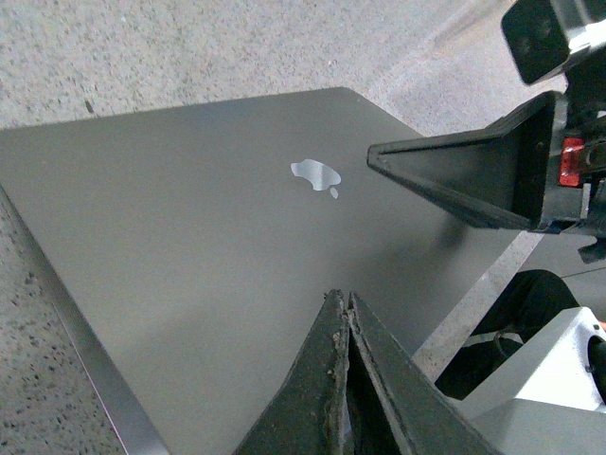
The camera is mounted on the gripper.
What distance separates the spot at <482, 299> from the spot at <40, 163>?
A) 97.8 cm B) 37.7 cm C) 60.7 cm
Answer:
B)
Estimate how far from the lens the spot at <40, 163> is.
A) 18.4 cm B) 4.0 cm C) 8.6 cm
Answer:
A)
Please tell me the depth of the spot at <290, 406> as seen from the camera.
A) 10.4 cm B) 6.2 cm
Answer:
B)
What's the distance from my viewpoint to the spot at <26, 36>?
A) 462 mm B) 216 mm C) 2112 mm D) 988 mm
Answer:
B)
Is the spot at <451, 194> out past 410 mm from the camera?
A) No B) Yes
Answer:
A)
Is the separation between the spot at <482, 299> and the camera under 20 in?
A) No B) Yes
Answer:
B)
